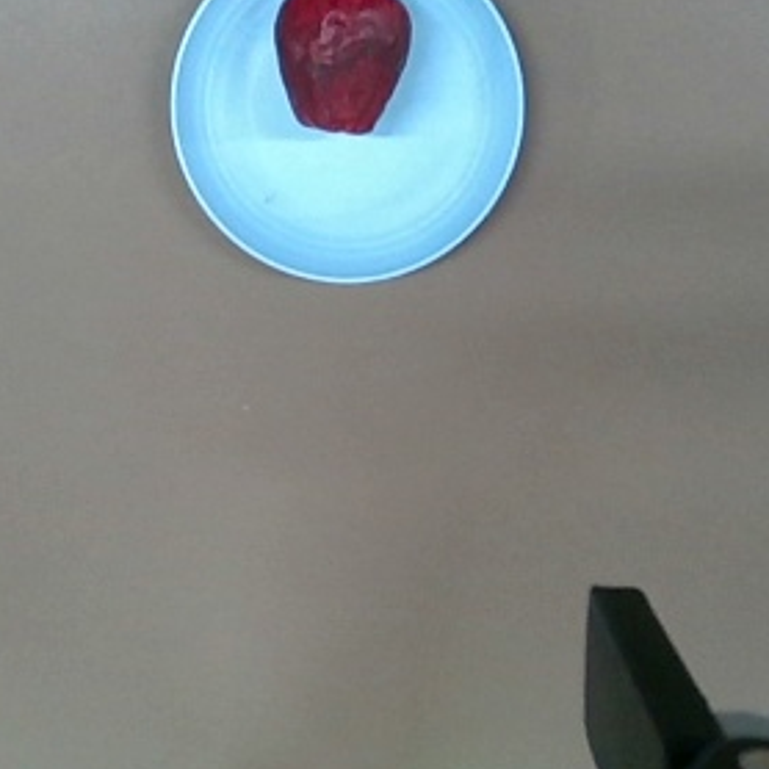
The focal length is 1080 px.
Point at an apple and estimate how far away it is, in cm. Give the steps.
Pixel: (344, 53)
Endpoints: (278, 45), (403, 66)
Size in the image = √((403 - 278)² + (66 - 45)²) = 127 px
Actual size ≈ 6.7 cm
Depth = focal length · actual size / size in the image = 1080 · 6.7 / 127 = 57.0 cm
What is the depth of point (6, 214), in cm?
64.8
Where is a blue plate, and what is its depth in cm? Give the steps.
Pixel: (385, 219)
Endpoints: (170, 106), (526, 106)
Size in the image = 526 - 170 = 356 px
Actual size ≈ 20.3 cm
Depth = focal length · actual size / size in the image = 1080 · 20.3 / 356 = 61.6 cm
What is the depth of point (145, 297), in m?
0.654
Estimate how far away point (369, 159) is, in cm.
62.8
